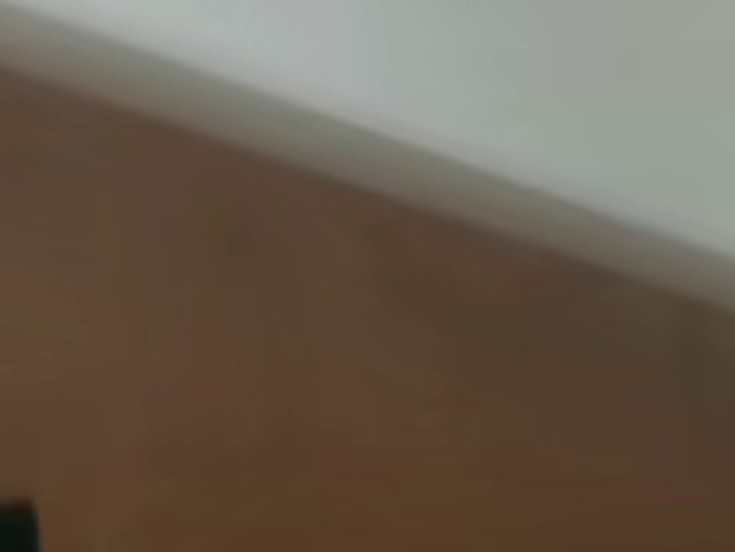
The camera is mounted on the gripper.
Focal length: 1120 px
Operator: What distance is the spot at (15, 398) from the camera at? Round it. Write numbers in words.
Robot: forty-five centimetres
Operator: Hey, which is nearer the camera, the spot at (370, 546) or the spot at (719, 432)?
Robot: the spot at (370, 546)
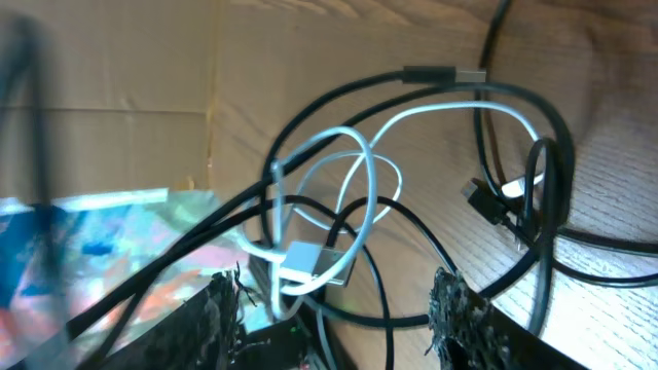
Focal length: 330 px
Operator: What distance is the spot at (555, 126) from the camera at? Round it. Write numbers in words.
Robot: twenty centimetres
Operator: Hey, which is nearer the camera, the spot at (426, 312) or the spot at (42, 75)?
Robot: the spot at (426, 312)
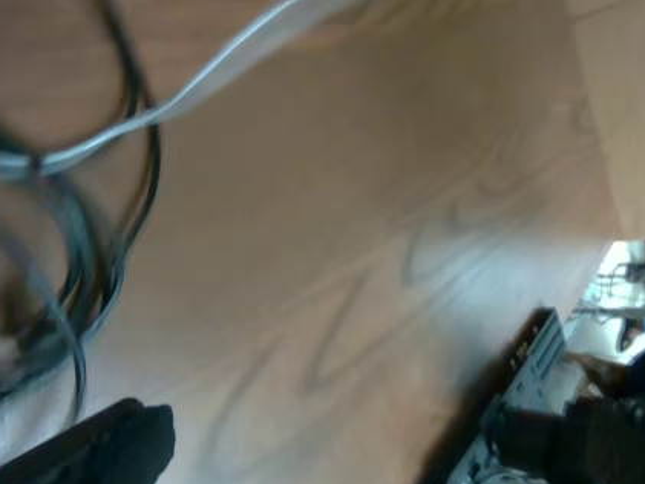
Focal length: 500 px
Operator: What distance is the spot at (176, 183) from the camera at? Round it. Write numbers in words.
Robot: thirty-three centimetres
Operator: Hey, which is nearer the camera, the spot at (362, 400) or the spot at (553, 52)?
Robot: the spot at (362, 400)
